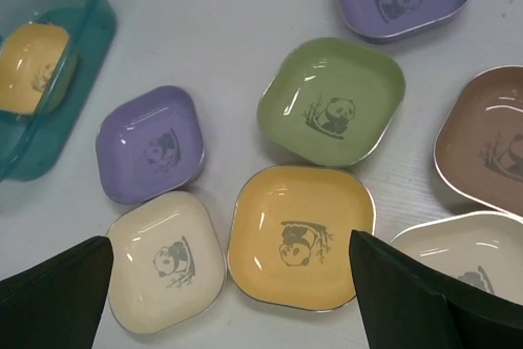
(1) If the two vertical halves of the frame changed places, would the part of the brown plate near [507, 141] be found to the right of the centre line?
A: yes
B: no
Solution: B: no
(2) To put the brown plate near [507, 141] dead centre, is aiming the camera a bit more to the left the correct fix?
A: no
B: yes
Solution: A: no
